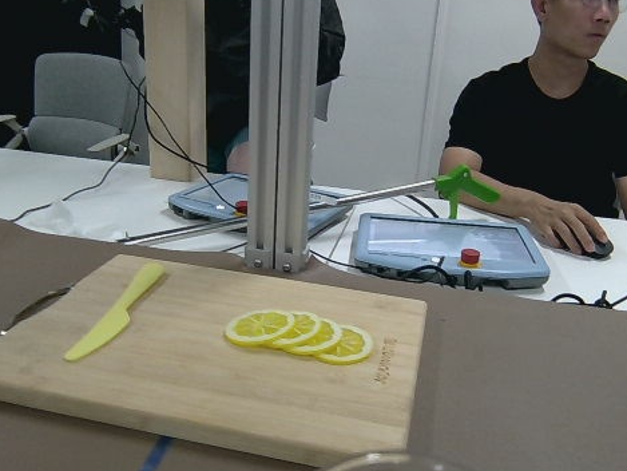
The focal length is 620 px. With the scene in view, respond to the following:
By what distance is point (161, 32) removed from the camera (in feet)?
4.159

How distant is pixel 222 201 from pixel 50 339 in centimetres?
66.0

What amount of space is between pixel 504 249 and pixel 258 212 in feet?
1.672

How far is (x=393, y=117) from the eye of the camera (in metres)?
2.519

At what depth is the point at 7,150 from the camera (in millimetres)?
1520

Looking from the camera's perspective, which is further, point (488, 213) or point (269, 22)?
point (488, 213)

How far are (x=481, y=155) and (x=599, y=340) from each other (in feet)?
3.065

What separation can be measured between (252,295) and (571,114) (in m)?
1.111

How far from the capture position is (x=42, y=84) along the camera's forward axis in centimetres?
247.6

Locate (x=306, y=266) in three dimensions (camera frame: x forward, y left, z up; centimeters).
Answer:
(67.9, 0.7, -3.5)

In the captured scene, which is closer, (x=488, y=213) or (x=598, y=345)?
(x=598, y=345)

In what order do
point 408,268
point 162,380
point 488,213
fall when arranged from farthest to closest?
1. point 488,213
2. point 408,268
3. point 162,380

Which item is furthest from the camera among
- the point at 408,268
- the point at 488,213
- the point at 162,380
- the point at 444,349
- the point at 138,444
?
the point at 488,213

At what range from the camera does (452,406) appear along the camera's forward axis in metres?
0.475

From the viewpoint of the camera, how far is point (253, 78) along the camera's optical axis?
61.6cm

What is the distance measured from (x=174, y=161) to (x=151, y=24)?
0.914 feet

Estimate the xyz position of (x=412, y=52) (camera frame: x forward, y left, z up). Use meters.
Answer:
(2.423, -0.388, 0.716)

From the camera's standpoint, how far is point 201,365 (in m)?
0.479

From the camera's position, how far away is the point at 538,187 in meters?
1.453

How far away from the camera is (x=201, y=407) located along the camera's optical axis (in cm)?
43.1

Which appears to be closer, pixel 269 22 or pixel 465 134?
pixel 269 22

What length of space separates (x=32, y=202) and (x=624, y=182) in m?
1.254

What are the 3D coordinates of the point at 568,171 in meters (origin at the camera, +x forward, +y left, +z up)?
(1.434, -0.601, 0.150)
